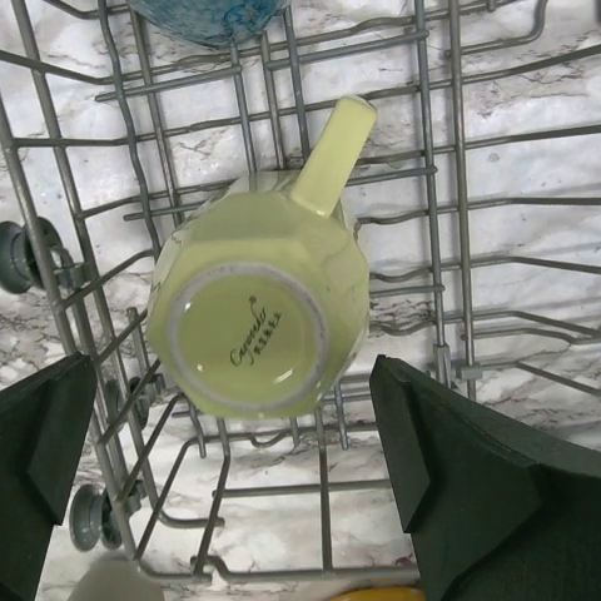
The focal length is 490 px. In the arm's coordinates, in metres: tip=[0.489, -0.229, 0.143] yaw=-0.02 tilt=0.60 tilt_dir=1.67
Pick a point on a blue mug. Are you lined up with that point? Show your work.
Blue mug: at (213, 24)
Going straight down, the gripper lands at: (232, 368)
Gap right in the picture: about -0.014 m
Gap up in the picture: about 0.111 m
Picture right, in the arm's axes = (cos(yaw), sin(yaw)) = (cos(-0.02), sin(-0.02)) = (1.000, -0.020)
Picture up, in the arm's axes = (-sin(yaw), cos(yaw)) = (0.020, 1.000)
Move = gap right * picture right + gap up * picture up = -0.014 * (1.000, -0.020) + 0.111 * (0.020, 1.000) = (-0.012, 0.111) m
Goal = tip + move = (0.489, -0.229) + (-0.012, 0.111) = (0.477, -0.118) m
Distance to move = sqrt((-0.012)^2 + 0.111^2) = 0.112 m
Lined up (within 0.02 m)? 0.112 >= 0.02, so no
